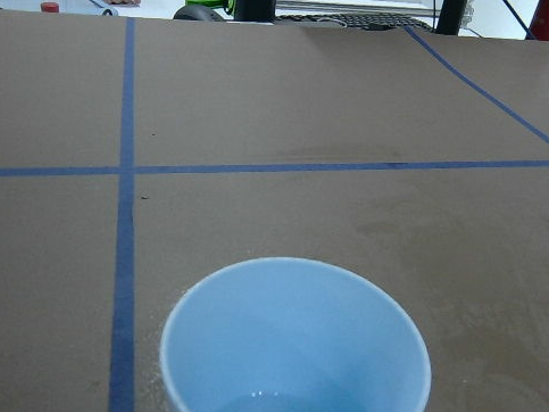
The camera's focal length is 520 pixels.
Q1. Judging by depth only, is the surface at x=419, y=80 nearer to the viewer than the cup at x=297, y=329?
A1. No

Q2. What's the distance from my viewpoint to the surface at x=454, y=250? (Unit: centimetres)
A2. About 34.3cm

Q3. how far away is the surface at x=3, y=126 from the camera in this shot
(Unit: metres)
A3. About 0.420m

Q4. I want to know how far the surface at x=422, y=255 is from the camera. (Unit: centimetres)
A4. About 33.6cm

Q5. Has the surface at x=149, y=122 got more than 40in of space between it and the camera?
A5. No

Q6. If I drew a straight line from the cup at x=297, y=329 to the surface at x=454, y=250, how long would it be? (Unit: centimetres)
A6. About 18.5cm

